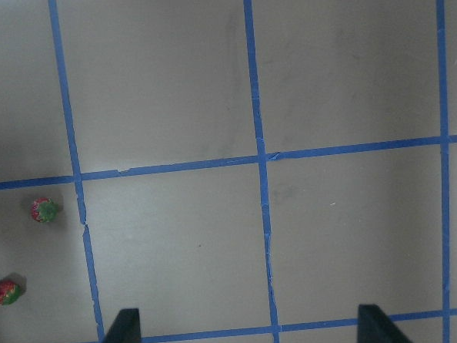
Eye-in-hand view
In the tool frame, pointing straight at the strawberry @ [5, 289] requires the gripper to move down.
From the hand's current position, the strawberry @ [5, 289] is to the left.
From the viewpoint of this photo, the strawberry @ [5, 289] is 47 cm away.
